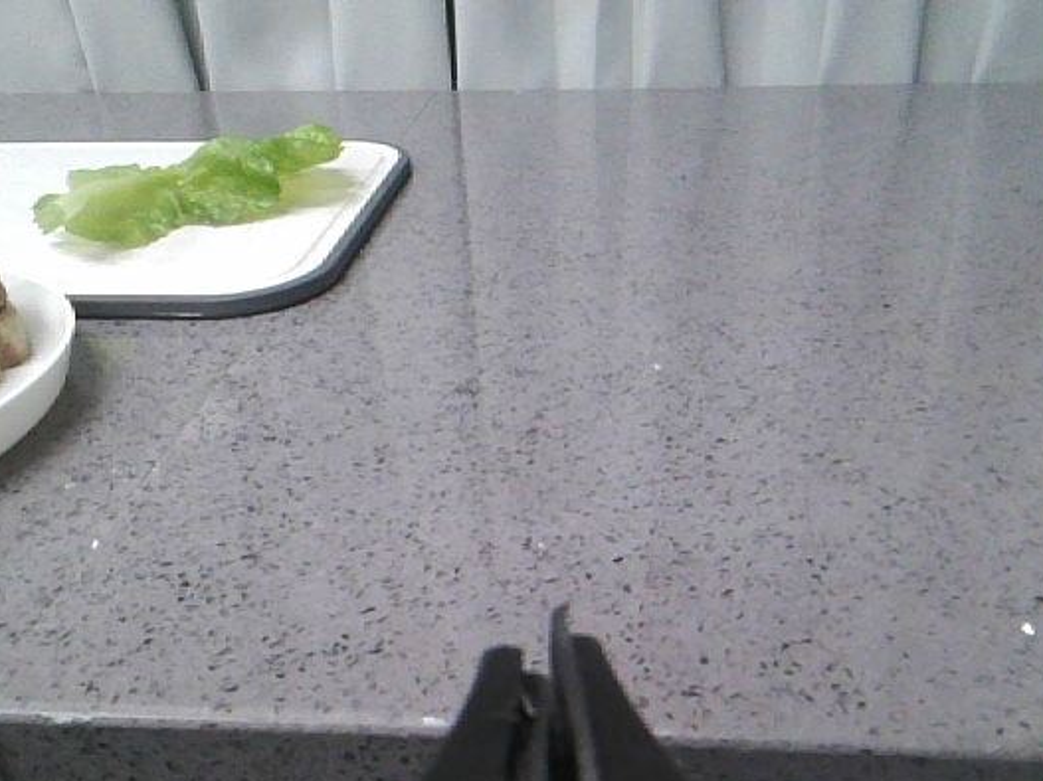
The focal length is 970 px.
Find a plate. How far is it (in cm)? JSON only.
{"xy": [14, 404], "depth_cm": 27.6}
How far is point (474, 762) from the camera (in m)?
0.09
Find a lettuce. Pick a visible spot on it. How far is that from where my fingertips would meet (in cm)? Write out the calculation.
Where the fingertips would meet: pixel (551, 718), depth ~ 11.7 cm
Lettuce: pixel (121, 206), depth ~ 42.8 cm
Forward = object depth - fingertip depth = 42.8 - 11.7 = 31.1 cm
Right of the fingertips ~ -17.9 cm
Down from the fingertips ~ -13.9 cm
Distance = sqrt(forward**2 + right**2 + down**2) = sqrt(31.1**2 + (-17.9)**2 + (-13.9)**2) = 38.5 cm
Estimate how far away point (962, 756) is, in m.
0.19
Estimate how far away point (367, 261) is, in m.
0.43
